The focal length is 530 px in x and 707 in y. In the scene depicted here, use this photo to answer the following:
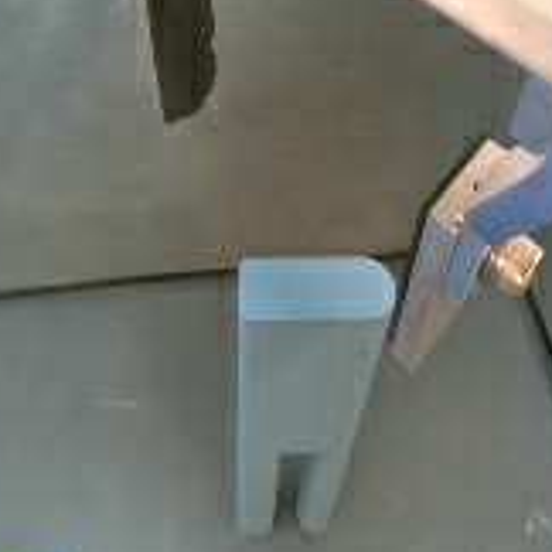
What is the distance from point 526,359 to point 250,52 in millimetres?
235

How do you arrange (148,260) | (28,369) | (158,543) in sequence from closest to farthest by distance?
(158,543) → (28,369) → (148,260)

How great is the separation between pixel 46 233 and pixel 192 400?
0.420 ft

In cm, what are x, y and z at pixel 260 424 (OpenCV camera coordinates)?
(-0.6, 4.5, 21.1)

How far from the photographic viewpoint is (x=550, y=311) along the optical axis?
35.6 centimetres

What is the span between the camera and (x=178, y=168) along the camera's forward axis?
35.0cm

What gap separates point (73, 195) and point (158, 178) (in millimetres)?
56

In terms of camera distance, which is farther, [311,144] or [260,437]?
[311,144]

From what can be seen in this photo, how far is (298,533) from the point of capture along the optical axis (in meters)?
0.287

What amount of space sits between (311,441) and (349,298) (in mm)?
67

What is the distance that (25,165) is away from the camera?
33.6 centimetres

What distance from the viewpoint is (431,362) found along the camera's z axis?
13.61 inches

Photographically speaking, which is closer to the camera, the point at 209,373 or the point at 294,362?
the point at 294,362

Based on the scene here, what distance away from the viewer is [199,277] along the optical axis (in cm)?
36.8

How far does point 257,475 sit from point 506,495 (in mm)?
157

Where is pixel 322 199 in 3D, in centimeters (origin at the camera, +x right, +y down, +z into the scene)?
(3.1, -3.9, 36.6)

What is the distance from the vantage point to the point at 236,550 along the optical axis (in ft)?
0.920

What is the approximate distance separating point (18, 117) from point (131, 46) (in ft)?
0.257

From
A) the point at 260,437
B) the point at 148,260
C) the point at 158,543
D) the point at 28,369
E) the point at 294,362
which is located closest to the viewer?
the point at 294,362

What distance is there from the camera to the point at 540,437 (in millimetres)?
324

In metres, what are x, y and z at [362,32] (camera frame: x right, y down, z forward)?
(0.057, -0.120, 0.355)

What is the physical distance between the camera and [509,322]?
1.199 ft

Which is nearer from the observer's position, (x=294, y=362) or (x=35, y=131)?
(x=294, y=362)
